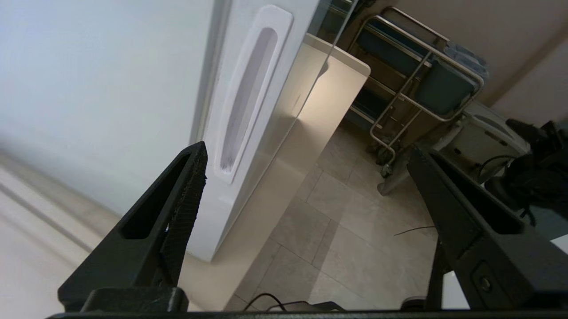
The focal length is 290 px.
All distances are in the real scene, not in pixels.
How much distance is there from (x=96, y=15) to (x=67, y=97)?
94 mm

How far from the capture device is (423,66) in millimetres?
1508

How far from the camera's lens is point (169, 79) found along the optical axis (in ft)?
0.634

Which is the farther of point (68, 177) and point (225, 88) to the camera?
point (68, 177)

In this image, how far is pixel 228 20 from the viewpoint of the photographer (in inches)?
6.22

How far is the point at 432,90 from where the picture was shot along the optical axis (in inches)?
60.21

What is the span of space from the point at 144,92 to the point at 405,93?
170.8 centimetres

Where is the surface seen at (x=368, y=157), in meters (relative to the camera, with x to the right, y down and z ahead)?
(0.611, -0.045, 2.061)

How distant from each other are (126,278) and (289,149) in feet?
1.651

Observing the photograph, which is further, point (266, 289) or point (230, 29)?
point (266, 289)

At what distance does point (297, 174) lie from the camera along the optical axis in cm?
52.7

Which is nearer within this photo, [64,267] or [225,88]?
[225,88]

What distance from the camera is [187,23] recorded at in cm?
16.4

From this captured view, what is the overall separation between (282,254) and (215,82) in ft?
4.270

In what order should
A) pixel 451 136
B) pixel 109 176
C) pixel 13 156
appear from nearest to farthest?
pixel 109 176 < pixel 13 156 < pixel 451 136

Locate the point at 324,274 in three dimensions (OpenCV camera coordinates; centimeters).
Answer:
(20.6, 53.9, 141.8)

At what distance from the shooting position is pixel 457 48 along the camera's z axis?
4.900 feet

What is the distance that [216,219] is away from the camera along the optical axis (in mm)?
286

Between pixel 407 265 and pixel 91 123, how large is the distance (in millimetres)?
1759

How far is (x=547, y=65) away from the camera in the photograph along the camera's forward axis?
55.39 inches

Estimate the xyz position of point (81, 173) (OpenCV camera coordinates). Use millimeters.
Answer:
(-219, 10, 316)

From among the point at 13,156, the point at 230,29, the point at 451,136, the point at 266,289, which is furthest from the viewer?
the point at 451,136

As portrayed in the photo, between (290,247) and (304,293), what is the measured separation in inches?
8.69
